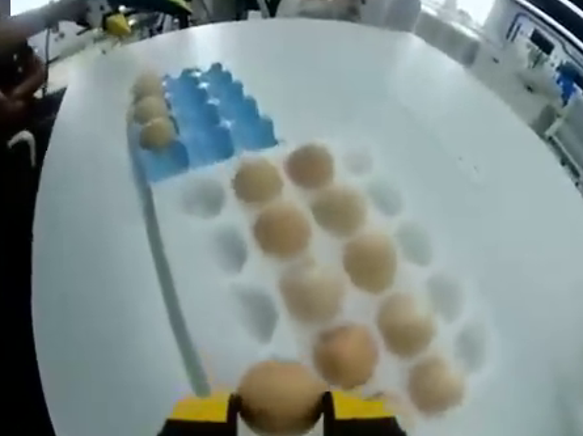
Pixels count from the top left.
**Question:** Camera-to-blue egg tray located at <216, 122> range? Answer in centimetres. Tell me briefly.
**Answer:** It's 28.1 cm away.

**Question:** Camera-to-white tray located at <452, 297> range? Answer in centimetres. Tell me briefly.
**Answer:** It's 21.3 cm away.

**Question:** Camera-to-spot at <295, 45> range? Answer in centimetres. Tell me briefly.
**Answer:** It's 53.1 cm away.

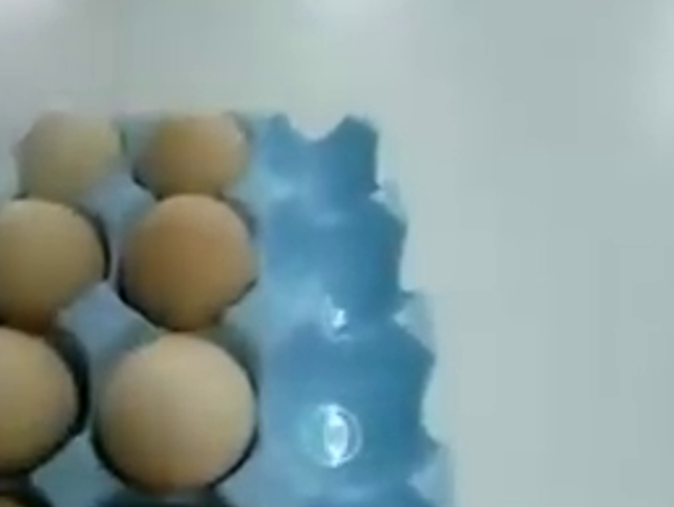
**Question:** Camera-to-blue egg tray located at <348, 419> range? Answer in centimetres. Tell me briefly.
**Answer:** It's 14.5 cm away.

**Question:** Camera-to-spot at <103, 283> range? Answer in centimetres. Tell me briefly.
**Answer:** It's 14.5 cm away.

**Question:** Camera-to-spot at <607, 202> range? Answer in centimetres. Tell me briefly.
**Answer:** It's 25.4 cm away.

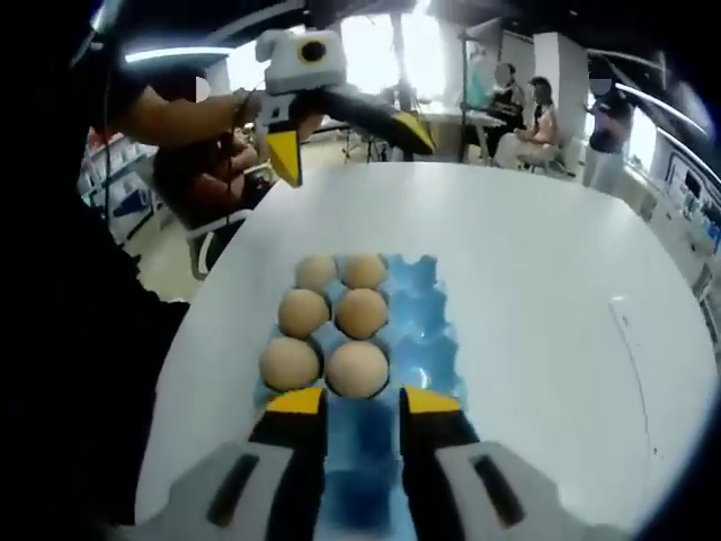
**Question:** Camera-to-blue egg tray located at <418, 328> range? Answer in centimetres. Tell me briefly.
**Answer:** It's 17.7 cm away.

**Question:** Camera-to-spot at <557, 274> range? Answer in centimetres. Tell me briefly.
**Answer:** It's 23.2 cm away.

**Question:** Camera-to-white table located at <541, 292> range? Answer in centimetres. Tell me briefly.
**Answer:** It's 21.6 cm away.

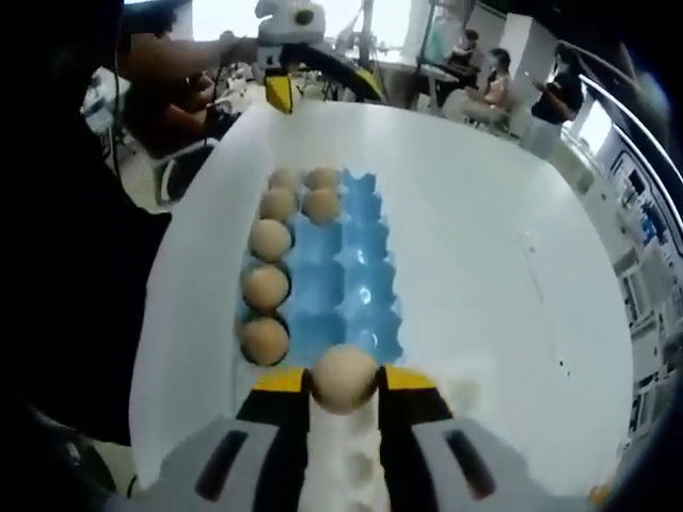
**Question:** Camera-to-blue egg tray located at <363, 280> range? Answer in centimetres. Tell me briefly.
**Answer:** It's 20.9 cm away.

**Question:** Camera-to-white tray located at <461, 390> range? Answer in centimetres. Tell me briefly.
**Answer:** It's 15.7 cm away.

**Question:** Camera-to-spot at <282, 444> range? Answer in centimetres. Tell me briefly.
**Answer:** It's 4.9 cm away.

